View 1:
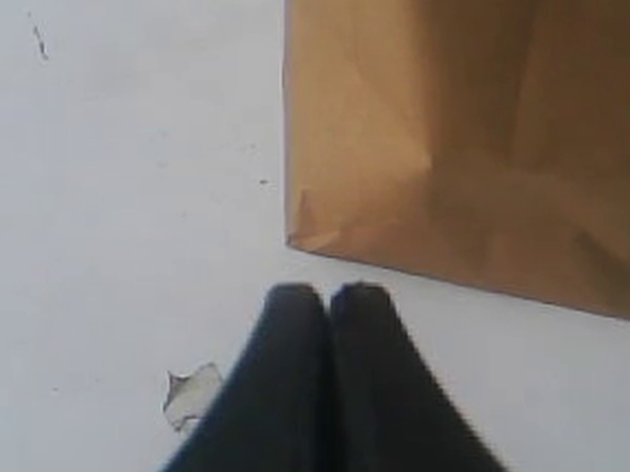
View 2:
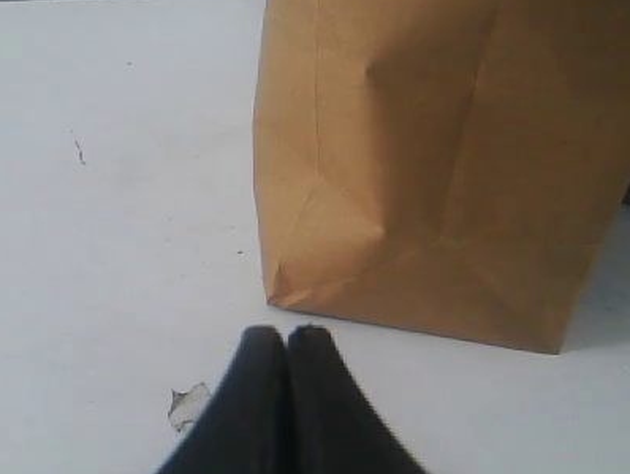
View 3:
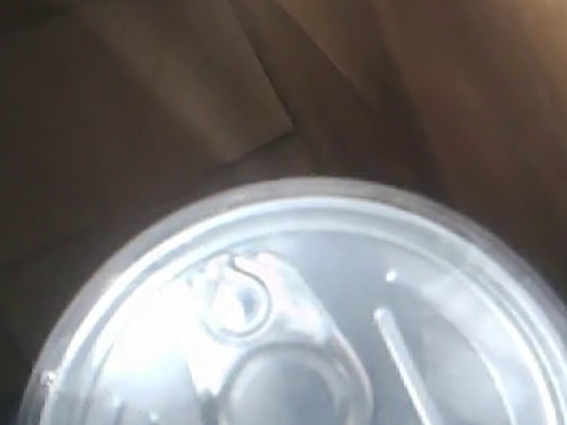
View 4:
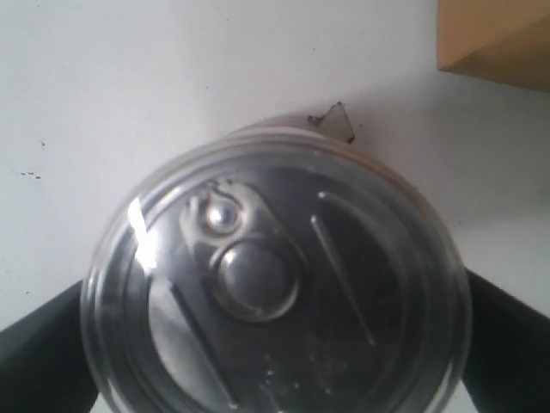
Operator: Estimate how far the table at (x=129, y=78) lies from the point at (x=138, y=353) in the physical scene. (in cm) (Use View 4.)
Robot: The distance from the point at (x=138, y=353) to the table at (x=129, y=78) is 14.5 centimetres.
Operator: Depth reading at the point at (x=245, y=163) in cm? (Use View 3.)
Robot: The point at (x=245, y=163) sits 32.7 centimetres from the camera.
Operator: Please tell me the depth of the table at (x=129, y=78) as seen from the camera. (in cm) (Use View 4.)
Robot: Measured from the camera, the table at (x=129, y=78) is 19.7 centimetres away.
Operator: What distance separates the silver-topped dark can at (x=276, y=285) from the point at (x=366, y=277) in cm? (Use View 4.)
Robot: A straight line from the silver-topped dark can at (x=276, y=285) to the point at (x=366, y=277) would be 1.8 centimetres long.
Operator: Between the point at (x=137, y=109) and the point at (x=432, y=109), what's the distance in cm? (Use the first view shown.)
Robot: The distance separating the point at (x=137, y=109) and the point at (x=432, y=109) is roughly 16.9 centimetres.
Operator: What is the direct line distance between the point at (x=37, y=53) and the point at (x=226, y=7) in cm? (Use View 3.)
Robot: The estimated distance from the point at (x=226, y=7) to the point at (x=37, y=53) is 7.9 centimetres.
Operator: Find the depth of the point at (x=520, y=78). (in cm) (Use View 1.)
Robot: The range from the camera to the point at (x=520, y=78) is 30.8 centimetres.
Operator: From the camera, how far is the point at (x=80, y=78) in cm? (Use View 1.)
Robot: Relative to the camera, the point at (x=80, y=78) sits at a depth of 46.1 centimetres.
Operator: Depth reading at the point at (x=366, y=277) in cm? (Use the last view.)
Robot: Looking through the camera, the point at (x=366, y=277) is about 8.2 centimetres away.
